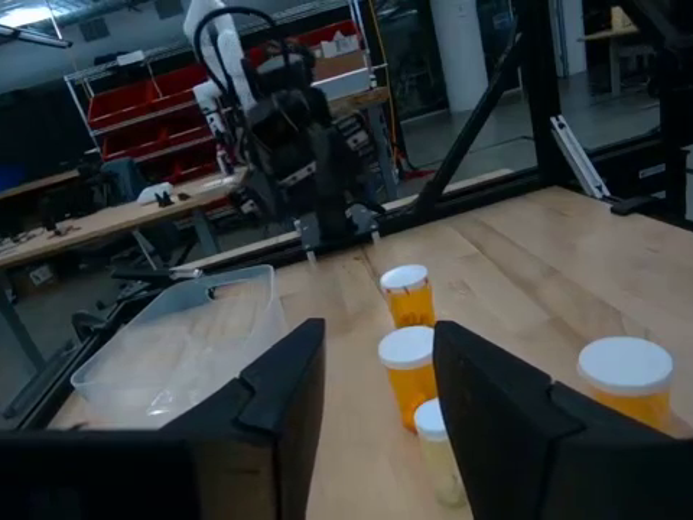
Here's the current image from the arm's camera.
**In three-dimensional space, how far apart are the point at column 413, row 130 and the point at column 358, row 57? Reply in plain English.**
About 2472 millimeters.

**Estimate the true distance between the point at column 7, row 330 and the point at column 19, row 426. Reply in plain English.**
Somewhere around 2645 millimeters.

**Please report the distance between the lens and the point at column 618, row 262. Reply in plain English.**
Approximately 495 millimeters.

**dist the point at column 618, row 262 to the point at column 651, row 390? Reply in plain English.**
About 301 millimeters, straight-line.

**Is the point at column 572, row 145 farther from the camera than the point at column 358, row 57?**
No.

